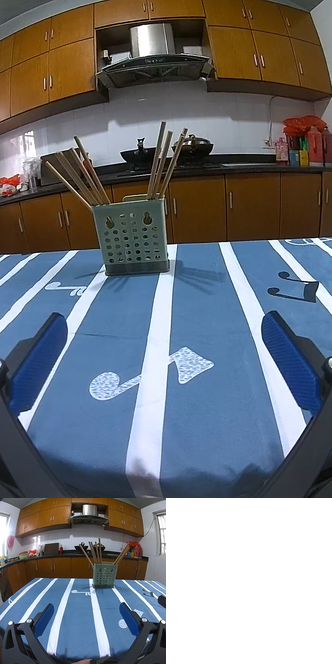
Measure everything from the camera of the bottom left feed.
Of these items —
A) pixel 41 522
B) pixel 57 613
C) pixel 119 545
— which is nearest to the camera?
pixel 57 613

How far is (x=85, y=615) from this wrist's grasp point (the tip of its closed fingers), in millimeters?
149

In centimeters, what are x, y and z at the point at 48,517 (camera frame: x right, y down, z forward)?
(-82.5, -146.8, 127.1)

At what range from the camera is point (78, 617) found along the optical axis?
244 millimetres

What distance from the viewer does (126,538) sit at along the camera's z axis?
6.036ft

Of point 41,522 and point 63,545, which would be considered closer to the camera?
point 41,522

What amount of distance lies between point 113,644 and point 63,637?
0.132 metres

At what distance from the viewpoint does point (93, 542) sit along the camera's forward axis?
74.82 inches

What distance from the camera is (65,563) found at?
1510 mm

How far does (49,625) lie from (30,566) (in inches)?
68.56

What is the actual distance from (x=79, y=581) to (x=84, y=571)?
1074mm

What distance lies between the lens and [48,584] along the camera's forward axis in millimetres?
485

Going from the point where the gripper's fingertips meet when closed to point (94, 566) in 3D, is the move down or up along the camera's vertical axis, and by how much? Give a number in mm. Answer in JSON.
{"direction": "up", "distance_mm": 111}

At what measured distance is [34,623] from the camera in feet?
0.206

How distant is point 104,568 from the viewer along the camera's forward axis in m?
0.404

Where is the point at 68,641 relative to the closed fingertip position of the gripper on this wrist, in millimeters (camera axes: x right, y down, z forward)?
(-45, 121, 29)

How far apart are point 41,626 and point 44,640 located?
144mm

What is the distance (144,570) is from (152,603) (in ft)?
6.196

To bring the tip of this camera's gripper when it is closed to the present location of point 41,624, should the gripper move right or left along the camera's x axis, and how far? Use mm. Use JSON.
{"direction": "left", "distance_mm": 54}

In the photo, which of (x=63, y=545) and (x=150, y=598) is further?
(x=63, y=545)

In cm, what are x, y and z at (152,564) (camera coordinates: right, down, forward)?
(172.8, -42.6, 137.5)

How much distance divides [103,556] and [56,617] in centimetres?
148.7

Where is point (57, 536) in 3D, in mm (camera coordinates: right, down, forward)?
(-695, -1175, 1796)

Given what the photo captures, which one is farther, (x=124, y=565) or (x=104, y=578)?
(x=124, y=565)

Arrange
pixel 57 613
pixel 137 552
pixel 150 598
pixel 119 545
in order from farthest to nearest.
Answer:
1. pixel 119 545
2. pixel 137 552
3. pixel 150 598
4. pixel 57 613

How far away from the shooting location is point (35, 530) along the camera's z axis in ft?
4.660

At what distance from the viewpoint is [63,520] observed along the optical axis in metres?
1.335
